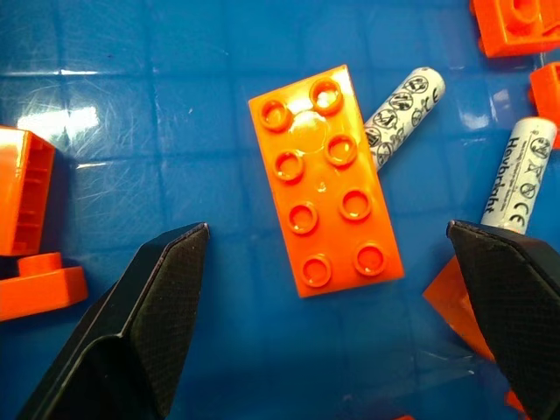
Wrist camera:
Query: Quick one: depth of the orange block at x=325, y=179? Give it in centimeters. No need to be exact. Reply in plain English.
Result: Depth: 10 cm.
Query: Quick one: depth of the point at x=473, y=99? Give it in centimeters. No need to be exact. Reply in plain English.
Result: Depth: 14 cm.
Query: Quick one: depth of the point at x=503, y=253? Give it in centimeters. No need to be exact. Reply in plain English.
Result: Depth: 8 cm.
Query: Quick one: depth of the point at x=500, y=356? Give it in centimeters. No need to be exact. Reply in plain English.
Result: Depth: 8 cm.
Query: Quick one: depth of the point at x=72, y=78? Give it in centimeters. No need to be exact. Reply in plain English.
Result: Depth: 11 cm.
Query: Quick one: depth of the point at x=465, y=84? Give it in centimeters. No need to be exact. Reply in plain English.
Result: Depth: 14 cm.
Query: How far away from the viewer does the point at x=390, y=230 sit? Give it in centimeters. No need to be exact. Reply in plain English.
Result: 10 cm.
